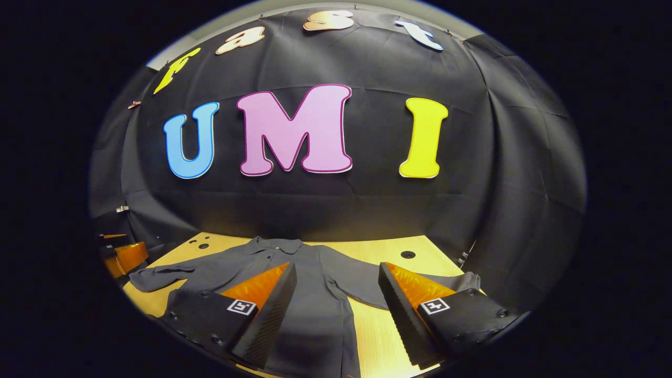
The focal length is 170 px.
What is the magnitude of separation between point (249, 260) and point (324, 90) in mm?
658

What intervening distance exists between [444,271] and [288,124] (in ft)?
2.203

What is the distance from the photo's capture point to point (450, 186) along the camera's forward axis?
1.790ft

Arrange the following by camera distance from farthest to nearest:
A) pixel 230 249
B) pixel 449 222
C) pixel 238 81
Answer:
pixel 449 222, pixel 230 249, pixel 238 81

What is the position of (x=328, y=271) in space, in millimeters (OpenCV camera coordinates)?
(-25, 253, 434)

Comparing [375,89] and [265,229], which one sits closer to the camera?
[375,89]

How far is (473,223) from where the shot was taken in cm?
59.3

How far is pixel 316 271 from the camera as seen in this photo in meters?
0.431

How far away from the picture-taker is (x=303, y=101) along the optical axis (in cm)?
41.0

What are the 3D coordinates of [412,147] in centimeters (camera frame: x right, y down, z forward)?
(24.1, -16.5, 48.3)

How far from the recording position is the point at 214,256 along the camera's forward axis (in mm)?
452

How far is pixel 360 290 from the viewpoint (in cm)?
35.5

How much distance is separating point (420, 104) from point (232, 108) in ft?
2.004

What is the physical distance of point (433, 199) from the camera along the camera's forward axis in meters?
0.566

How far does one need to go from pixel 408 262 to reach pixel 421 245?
136 millimetres

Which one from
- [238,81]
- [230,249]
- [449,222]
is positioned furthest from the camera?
[449,222]

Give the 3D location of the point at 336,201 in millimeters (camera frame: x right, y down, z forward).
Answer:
(-1, 32, 552)

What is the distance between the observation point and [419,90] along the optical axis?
1.371 feet

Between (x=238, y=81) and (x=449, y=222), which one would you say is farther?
(x=449, y=222)

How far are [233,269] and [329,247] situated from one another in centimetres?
36.3

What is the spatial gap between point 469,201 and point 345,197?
0.549 meters

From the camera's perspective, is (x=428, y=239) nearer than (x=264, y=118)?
No

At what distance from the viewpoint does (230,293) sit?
73 millimetres
